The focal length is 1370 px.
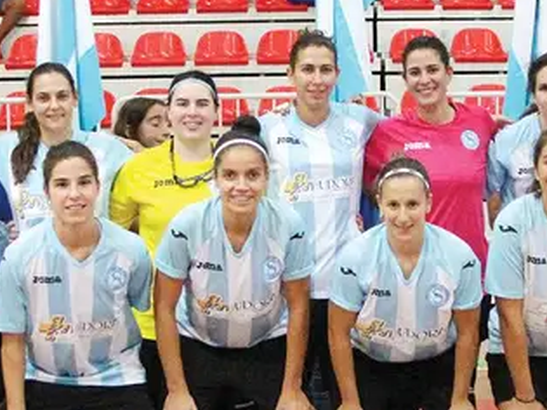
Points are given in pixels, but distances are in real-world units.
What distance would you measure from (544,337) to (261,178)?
1.10 m

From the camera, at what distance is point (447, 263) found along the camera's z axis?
4479 millimetres

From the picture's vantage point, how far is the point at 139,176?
16.6 ft

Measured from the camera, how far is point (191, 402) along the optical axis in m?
4.57

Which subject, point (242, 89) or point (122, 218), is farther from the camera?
point (242, 89)

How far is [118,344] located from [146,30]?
1054 cm

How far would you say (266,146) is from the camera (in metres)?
5.01

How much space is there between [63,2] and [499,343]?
3.21 m

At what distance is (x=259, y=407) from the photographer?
468cm

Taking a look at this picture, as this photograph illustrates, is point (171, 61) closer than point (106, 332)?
No

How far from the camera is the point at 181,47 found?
14.2m

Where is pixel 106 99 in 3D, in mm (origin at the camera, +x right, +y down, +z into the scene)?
(-1532, -968, 12936)

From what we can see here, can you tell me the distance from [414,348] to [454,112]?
3.46ft

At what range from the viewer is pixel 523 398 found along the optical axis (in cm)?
446

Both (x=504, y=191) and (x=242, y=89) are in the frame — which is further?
(x=242, y=89)

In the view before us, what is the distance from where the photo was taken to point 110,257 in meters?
4.54

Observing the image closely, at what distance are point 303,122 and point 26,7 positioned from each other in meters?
10.3

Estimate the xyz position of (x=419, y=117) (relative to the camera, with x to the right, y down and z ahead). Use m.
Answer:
(0.55, -0.33, 5.12)

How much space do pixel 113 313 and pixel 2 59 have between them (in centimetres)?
1021

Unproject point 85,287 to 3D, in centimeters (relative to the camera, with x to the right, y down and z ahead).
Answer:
(-61, 27, 451)

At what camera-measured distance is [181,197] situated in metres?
4.98
